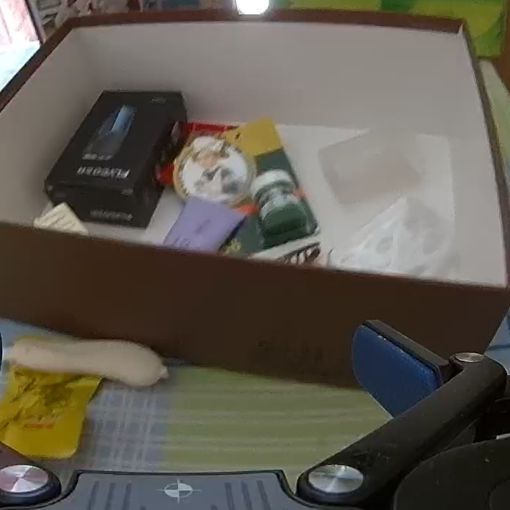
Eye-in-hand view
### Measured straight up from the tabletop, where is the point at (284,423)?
0.000 metres

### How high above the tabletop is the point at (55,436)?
0.030 metres

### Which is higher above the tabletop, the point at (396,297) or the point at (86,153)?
the point at (396,297)

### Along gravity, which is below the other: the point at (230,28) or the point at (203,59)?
the point at (203,59)

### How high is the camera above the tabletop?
0.305 metres

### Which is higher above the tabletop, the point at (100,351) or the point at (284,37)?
the point at (284,37)

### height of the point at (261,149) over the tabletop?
0.022 metres

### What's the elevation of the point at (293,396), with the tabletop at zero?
0.000 metres

